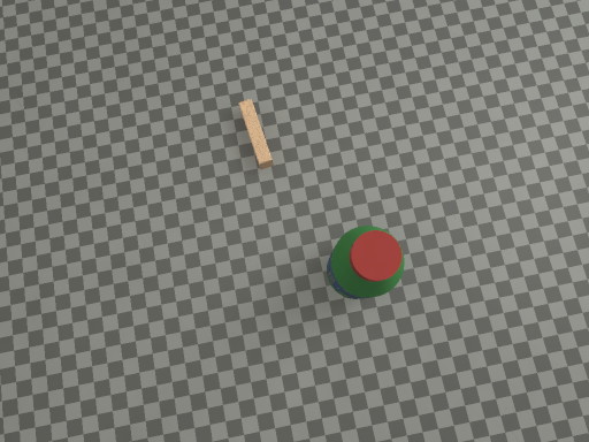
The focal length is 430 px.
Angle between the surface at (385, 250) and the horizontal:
0°
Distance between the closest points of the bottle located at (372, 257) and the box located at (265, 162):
0.092 meters
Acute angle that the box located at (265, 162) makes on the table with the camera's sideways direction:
71°
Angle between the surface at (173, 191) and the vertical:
90°
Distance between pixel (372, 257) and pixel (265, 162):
0.151 meters
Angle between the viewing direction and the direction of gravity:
11°
